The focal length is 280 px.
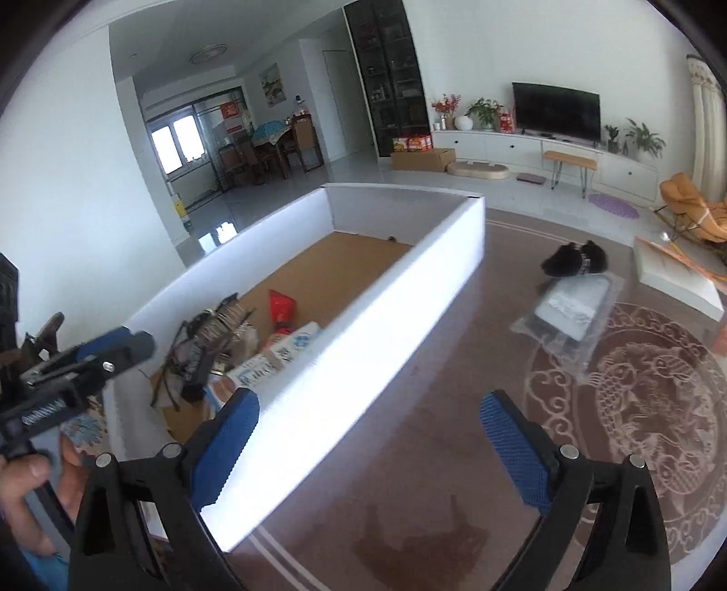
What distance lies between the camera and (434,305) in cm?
28.3

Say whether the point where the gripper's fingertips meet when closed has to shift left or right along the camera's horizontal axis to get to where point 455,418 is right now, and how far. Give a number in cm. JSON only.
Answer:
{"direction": "right", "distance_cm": 7.2}

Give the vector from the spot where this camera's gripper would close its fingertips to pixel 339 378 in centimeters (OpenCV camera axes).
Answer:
(-2.1, 1.0, 6.1)

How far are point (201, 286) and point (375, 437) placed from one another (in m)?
0.332

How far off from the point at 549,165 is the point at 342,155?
125.73 inches

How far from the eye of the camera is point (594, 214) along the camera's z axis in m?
1.442

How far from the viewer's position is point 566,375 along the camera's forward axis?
21.2 centimetres

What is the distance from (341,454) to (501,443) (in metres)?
0.159

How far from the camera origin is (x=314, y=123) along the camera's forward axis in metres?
3.548

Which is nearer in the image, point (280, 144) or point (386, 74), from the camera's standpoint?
point (386, 74)

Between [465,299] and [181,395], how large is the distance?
357 millimetres

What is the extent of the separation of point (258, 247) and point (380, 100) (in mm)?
3298

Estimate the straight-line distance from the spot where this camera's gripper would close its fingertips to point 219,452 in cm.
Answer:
7.5

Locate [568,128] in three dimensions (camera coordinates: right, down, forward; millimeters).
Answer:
(1833, -1679, 1637)

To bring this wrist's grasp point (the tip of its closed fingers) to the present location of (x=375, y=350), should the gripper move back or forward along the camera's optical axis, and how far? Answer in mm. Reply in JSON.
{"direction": "forward", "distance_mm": 88}

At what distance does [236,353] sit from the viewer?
0.912 ft

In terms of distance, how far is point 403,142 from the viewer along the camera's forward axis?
2.596 meters

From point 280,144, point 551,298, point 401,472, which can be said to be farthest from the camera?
point 280,144

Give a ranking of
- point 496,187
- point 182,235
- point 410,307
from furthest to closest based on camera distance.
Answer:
point 182,235, point 496,187, point 410,307

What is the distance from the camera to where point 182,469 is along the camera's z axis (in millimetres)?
57

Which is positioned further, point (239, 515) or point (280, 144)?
point (280, 144)

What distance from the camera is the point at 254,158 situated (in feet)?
12.082

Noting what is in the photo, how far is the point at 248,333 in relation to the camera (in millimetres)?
297

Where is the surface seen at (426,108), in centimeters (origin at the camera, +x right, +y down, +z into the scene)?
(62.9, -219.6, 239.6)

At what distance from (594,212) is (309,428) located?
7.506 ft

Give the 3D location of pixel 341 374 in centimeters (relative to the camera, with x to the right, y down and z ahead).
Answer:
(-1.8, 4.4, 19.1)
